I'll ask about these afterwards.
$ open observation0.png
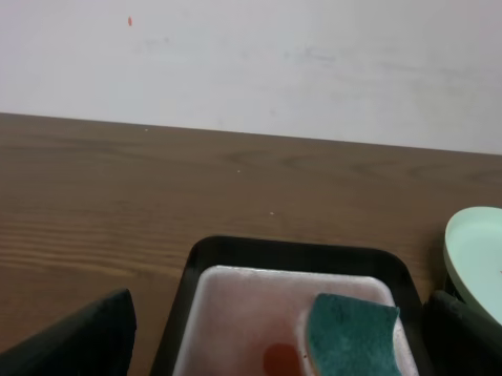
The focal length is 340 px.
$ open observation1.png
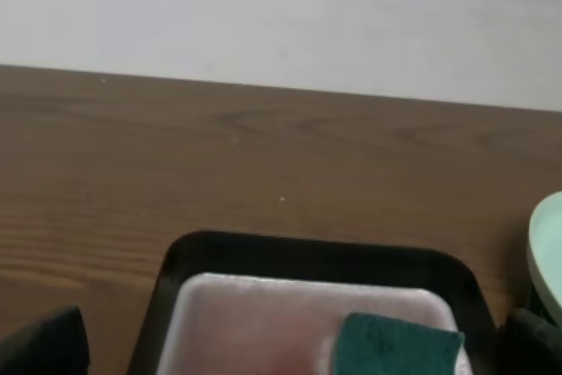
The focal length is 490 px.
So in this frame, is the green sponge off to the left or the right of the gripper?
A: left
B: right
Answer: B: right
